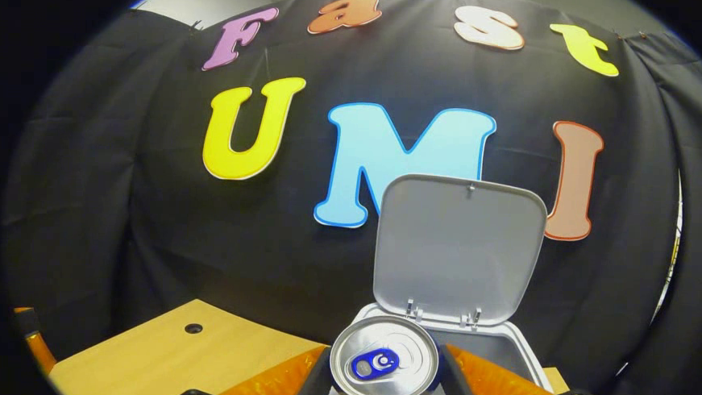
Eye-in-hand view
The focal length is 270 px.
1. Checking: how far is the point at (549,284) from my camera right now?
41.0 cm
2. From this vantage point, how far off is the point at (583,311)?
36.9 cm
3. what is distance of the point at (355,260) to the camera
51.1 cm
4. Less than 20 cm from the camera: is that where the point at (549,327) is?
no
5. What distance separates the point at (253,384) from the point at (387,332)?
7.9 cm
6. Please report the distance between the lens and the point at (387,332).
12.0 cm
7. How far are the point at (549,327) and the point at (549,284) from each other?
14.1 cm
